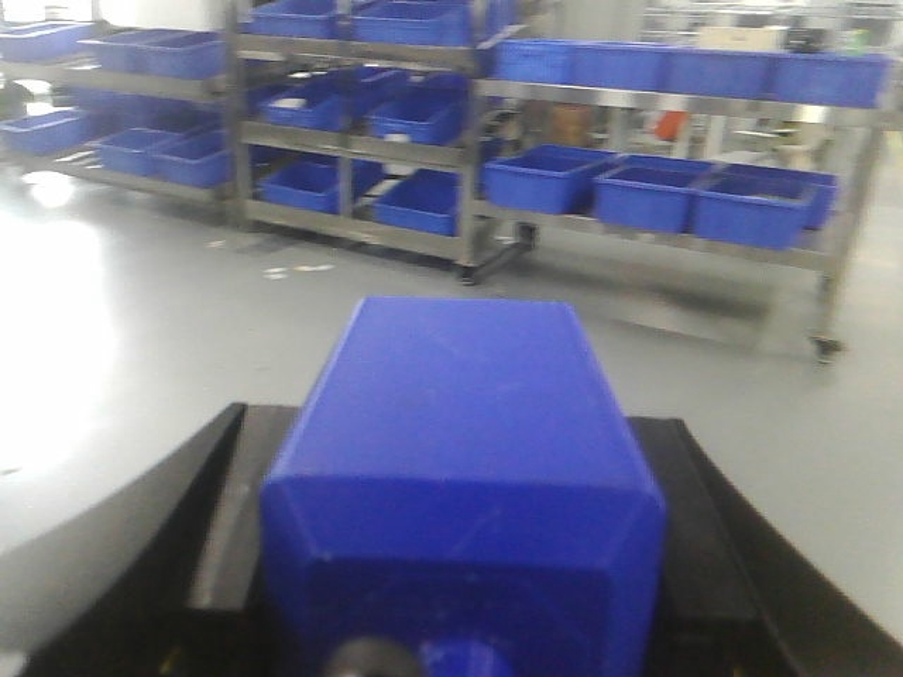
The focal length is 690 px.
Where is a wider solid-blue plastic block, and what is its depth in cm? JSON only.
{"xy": [459, 485], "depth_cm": 7.8}
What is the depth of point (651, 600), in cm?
7.8
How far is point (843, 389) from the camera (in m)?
2.002
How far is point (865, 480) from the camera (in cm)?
120.8
